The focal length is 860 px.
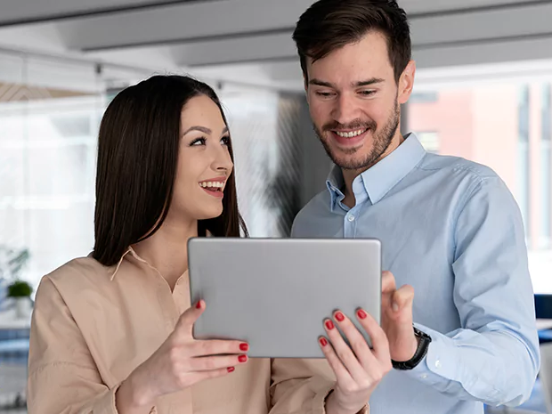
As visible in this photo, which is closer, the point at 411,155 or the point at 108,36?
the point at 411,155

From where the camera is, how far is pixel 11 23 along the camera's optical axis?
5.94m

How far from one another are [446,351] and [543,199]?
23.3 feet

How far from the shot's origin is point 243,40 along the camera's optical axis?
694 centimetres

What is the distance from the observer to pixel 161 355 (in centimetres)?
139

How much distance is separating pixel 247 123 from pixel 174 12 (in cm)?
343

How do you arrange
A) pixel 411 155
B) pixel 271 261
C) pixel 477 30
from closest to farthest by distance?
1. pixel 271 261
2. pixel 411 155
3. pixel 477 30

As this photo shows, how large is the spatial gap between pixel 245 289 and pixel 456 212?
69 cm

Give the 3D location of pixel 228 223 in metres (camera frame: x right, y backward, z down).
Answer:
(-0.11, -1.92, 0.04)

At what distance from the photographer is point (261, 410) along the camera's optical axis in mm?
1736

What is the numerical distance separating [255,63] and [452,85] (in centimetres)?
235

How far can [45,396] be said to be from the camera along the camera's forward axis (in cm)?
158

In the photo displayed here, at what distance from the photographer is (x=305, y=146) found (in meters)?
9.82

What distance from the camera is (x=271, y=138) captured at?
957cm

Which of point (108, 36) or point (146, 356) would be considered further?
point (108, 36)

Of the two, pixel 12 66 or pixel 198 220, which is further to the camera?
pixel 12 66

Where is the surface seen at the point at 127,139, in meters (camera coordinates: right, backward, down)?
(-0.30, -1.72, -0.14)

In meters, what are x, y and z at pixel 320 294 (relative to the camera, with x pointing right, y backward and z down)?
(0.07, -1.38, 0.14)

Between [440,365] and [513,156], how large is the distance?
7.37 metres

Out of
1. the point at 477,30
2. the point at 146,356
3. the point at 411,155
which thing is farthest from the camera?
the point at 477,30

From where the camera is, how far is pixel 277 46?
7.02 meters

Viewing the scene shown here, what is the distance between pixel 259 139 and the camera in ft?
30.9

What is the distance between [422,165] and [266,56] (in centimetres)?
539
